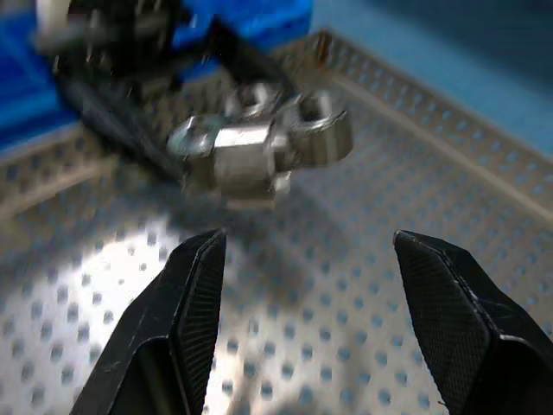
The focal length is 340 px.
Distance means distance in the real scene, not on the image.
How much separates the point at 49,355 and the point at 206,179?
13.2cm

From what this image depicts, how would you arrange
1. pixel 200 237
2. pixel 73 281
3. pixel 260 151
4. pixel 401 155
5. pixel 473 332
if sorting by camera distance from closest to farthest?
pixel 473 332 < pixel 200 237 < pixel 260 151 < pixel 73 281 < pixel 401 155

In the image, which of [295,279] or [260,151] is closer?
[260,151]

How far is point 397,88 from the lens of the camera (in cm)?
30.3

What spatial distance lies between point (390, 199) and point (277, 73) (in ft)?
0.412

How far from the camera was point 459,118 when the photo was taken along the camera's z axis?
0.279 metres

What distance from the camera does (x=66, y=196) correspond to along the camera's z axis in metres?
0.237

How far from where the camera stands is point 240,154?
136mm

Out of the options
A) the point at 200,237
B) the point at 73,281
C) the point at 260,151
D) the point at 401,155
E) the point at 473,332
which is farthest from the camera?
the point at 401,155

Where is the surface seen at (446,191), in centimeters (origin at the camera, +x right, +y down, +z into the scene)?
(13.0, -1.3, 25.7)

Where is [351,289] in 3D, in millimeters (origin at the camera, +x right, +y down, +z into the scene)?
(48, 50, 211)

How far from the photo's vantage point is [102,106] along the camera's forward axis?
0.141m

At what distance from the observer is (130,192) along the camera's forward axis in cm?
24.4

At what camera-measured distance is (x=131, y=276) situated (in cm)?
20.9

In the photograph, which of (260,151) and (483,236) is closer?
(260,151)

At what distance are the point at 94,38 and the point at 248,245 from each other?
141 millimetres

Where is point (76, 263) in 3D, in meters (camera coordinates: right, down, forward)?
(-0.124, 0.034, 0.212)

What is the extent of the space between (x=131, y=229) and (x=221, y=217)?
61 mm

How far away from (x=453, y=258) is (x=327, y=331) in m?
0.134

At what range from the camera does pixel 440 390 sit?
7.5cm

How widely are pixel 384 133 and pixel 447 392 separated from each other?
24.4cm

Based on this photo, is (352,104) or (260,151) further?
(352,104)

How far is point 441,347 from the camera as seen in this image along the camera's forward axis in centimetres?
7.3
